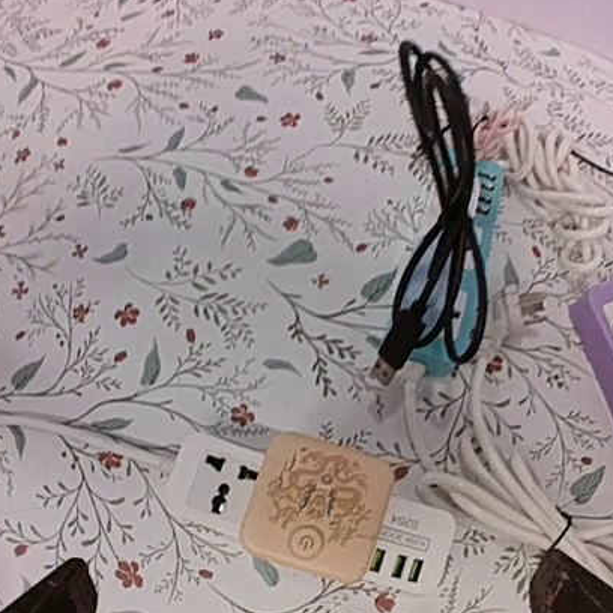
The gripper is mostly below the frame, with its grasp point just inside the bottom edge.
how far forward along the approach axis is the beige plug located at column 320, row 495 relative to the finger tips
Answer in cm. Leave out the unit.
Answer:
9.4
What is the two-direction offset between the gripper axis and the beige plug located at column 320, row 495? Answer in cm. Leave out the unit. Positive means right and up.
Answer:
(0.5, -6.2)
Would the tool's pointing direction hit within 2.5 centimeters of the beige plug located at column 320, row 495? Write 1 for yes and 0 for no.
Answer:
0
